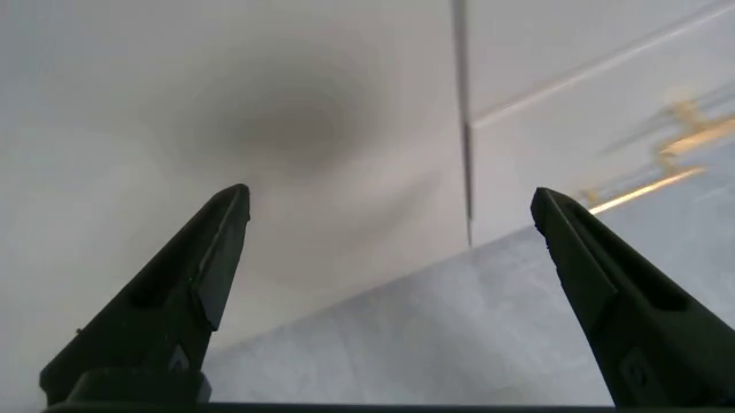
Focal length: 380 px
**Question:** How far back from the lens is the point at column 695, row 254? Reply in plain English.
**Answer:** Its depth is about 59.2 cm.

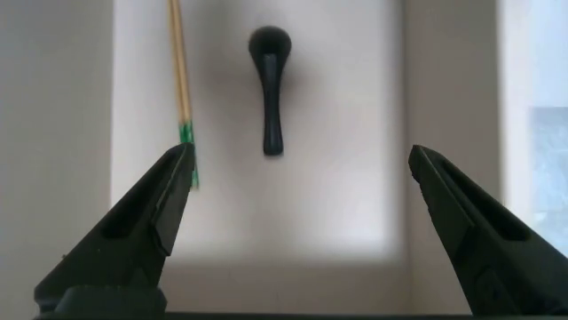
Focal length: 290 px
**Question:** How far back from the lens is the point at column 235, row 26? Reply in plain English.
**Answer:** Its depth is about 33.2 cm.

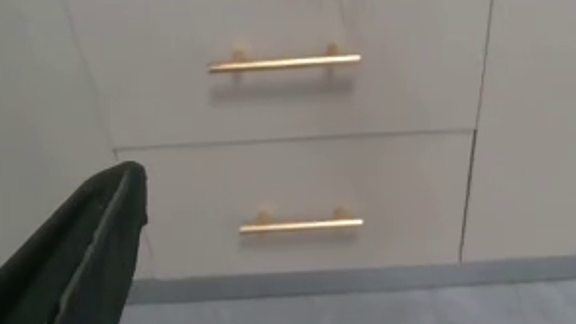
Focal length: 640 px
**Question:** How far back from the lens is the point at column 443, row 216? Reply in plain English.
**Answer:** Its depth is about 74.5 cm.

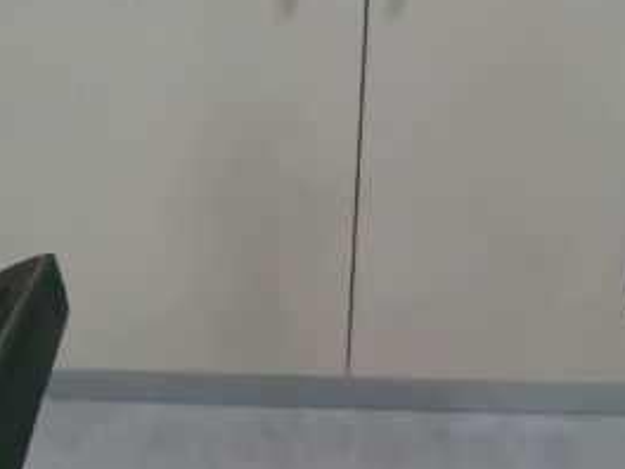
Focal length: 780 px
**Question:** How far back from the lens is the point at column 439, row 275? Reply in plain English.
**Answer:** Its depth is about 73.7 cm.

